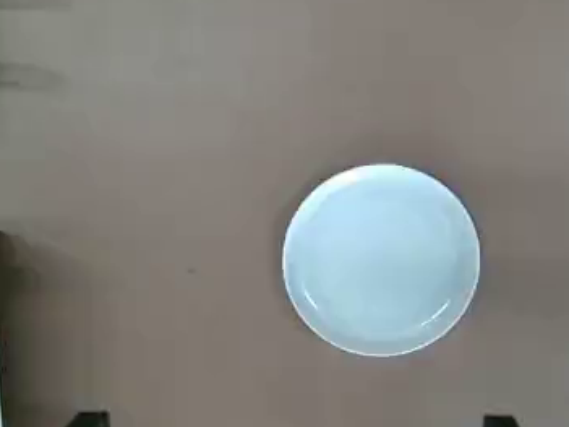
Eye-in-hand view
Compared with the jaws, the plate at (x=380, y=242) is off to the right.
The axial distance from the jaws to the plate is 17.3 inches.
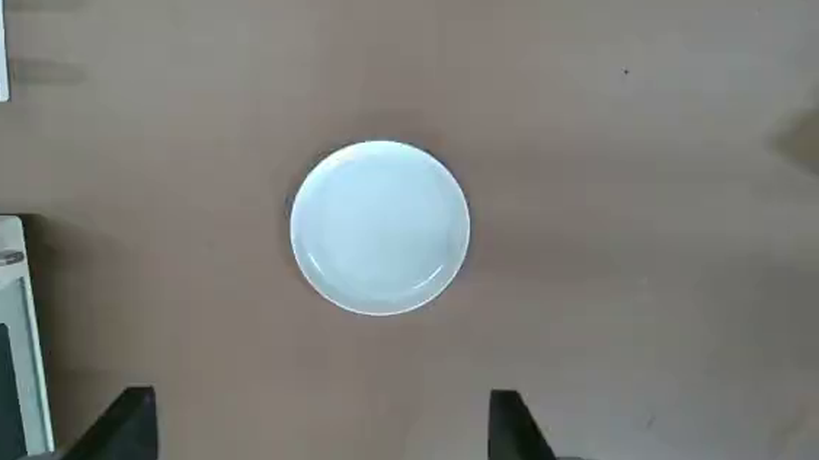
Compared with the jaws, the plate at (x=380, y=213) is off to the right.
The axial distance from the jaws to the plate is 17.2 inches.
